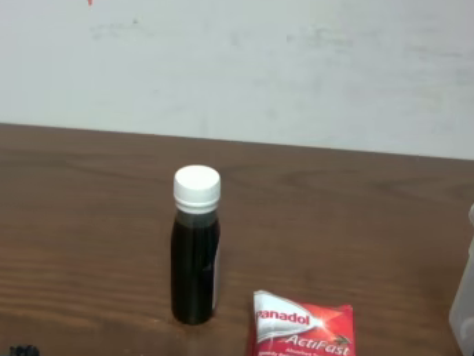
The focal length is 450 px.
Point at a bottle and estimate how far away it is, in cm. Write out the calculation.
Location: (197, 180)
Edge pixels: (171, 244), (218, 244)
Apparent span = 218 - 171 = 47 px
True span ~ 3.1 cm
Depth = focal length * true span / apparent span = 450 * 3.1 / 47 = 29.7 cm
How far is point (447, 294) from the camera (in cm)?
37.4
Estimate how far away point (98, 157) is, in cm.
54.0
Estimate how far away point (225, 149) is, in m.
0.585
